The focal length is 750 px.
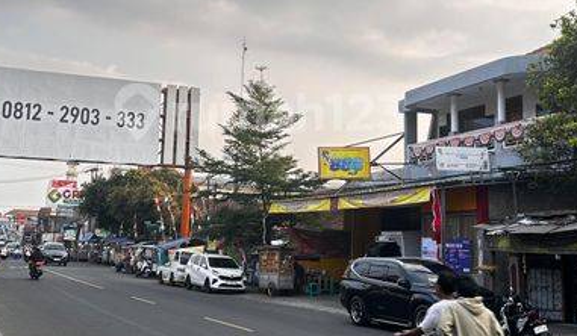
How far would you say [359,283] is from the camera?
65.6ft

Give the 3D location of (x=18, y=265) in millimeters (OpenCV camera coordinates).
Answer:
(-20743, 7484, 57477)

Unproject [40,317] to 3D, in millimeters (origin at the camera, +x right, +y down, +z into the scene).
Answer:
(-6195, 3703, 18740)

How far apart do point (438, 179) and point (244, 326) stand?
10568 millimetres

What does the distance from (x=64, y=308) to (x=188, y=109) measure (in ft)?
71.0

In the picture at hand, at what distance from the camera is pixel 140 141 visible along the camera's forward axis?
1553 inches

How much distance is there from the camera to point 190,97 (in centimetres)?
4185

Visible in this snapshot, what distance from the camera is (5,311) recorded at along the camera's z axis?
792 inches

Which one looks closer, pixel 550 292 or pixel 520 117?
pixel 550 292

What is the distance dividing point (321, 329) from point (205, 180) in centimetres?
2115

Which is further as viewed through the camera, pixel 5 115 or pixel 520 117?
pixel 5 115

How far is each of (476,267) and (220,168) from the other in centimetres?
1497

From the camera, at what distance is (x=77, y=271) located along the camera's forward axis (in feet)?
155

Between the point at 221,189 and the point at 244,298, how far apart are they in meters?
8.44

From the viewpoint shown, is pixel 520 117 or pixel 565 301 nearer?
pixel 565 301

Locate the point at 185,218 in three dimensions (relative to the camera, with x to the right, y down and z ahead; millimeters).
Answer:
(-6127, 2982, 44517)

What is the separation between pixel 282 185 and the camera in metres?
35.1

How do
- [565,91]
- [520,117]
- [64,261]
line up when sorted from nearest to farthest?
1. [565,91]
2. [520,117]
3. [64,261]

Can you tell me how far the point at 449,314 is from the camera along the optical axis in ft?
23.2

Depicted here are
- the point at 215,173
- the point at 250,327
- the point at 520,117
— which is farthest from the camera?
the point at 215,173

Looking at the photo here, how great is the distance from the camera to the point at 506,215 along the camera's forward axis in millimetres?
24495

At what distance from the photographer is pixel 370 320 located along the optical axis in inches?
770

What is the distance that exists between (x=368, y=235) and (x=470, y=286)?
1728 cm
